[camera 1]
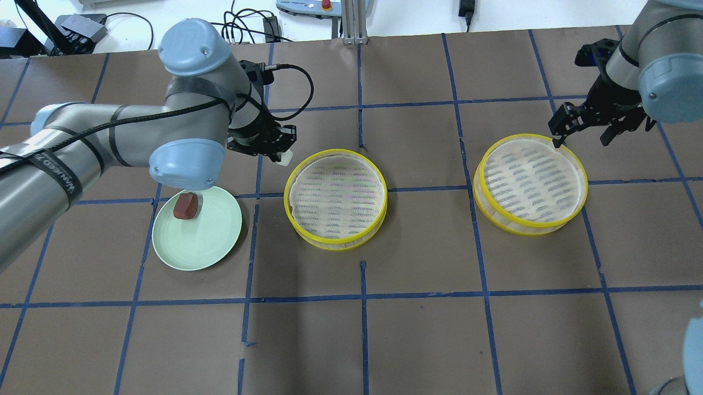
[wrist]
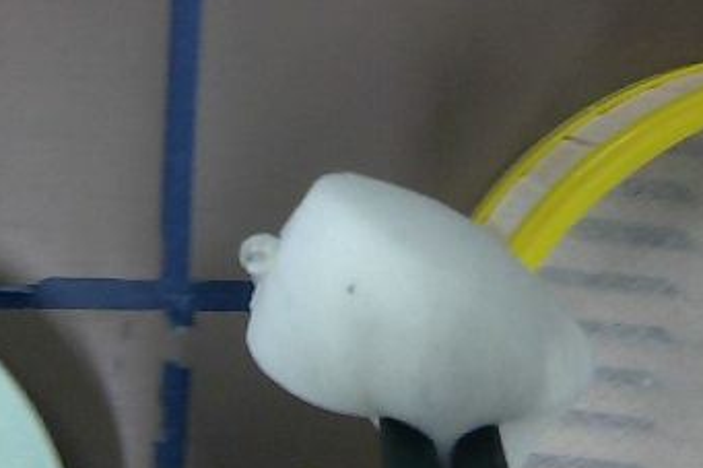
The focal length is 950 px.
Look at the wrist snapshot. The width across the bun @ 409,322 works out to 0.043 metres.
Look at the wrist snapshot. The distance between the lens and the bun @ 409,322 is 0.168 metres.
